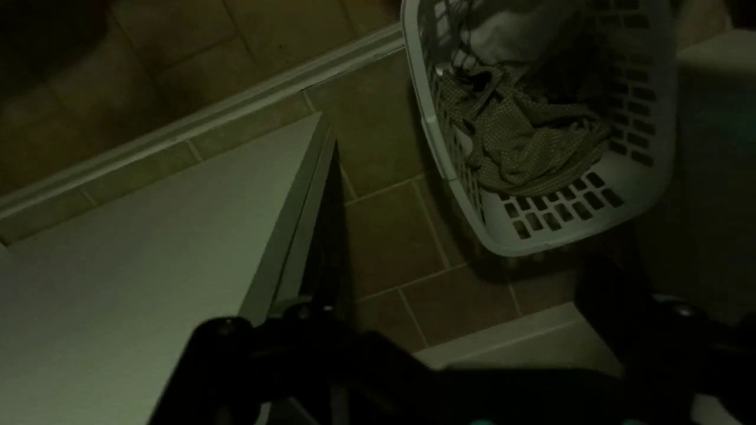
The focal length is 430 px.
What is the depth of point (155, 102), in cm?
131.2
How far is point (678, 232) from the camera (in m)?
0.984
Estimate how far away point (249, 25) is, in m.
1.221
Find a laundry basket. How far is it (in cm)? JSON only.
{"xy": [502, 247], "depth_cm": 92.6}
